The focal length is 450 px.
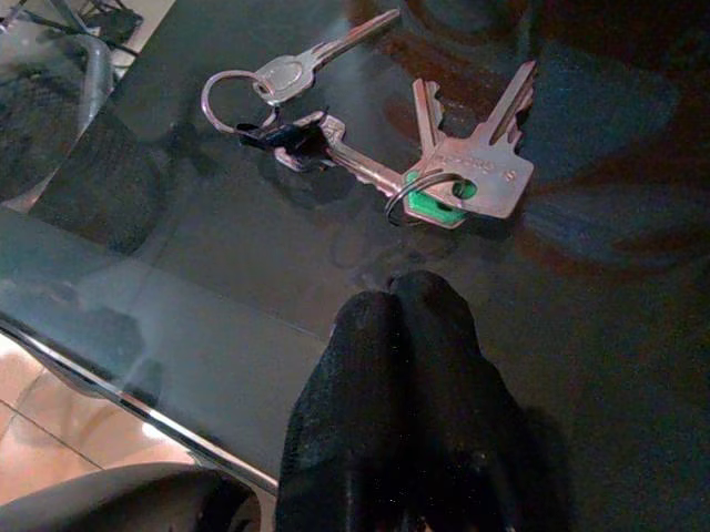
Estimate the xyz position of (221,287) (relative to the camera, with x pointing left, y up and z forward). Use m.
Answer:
(0.047, -0.007, 0.154)

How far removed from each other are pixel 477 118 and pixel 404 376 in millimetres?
109

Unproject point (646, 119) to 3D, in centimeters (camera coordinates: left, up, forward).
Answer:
(-8.7, 4.5, 13.3)

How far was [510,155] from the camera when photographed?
119 mm

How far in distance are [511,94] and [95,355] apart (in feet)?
0.521

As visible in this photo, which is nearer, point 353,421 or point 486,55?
point 353,421

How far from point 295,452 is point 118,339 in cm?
11.7

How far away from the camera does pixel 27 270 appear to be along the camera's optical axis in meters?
0.177

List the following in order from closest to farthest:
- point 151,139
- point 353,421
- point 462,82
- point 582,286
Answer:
1. point 353,421
2. point 582,286
3. point 462,82
4. point 151,139

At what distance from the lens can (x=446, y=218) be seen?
11.8cm

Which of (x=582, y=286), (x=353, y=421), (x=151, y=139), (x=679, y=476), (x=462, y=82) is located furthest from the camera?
(x=151, y=139)

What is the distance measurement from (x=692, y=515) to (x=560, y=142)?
10.4 cm

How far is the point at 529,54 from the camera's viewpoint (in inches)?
6.01

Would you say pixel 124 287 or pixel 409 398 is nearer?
pixel 409 398

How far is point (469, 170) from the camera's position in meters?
0.118

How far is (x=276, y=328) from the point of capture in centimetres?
14.1

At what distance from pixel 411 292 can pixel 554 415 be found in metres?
0.053

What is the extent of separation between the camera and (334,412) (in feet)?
0.201

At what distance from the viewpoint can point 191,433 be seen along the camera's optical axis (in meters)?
0.134

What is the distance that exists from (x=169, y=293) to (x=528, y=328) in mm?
119

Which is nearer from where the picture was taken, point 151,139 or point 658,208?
point 658,208

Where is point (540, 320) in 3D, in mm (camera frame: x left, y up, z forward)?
(-51, -15, 122)

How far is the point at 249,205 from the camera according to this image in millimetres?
165
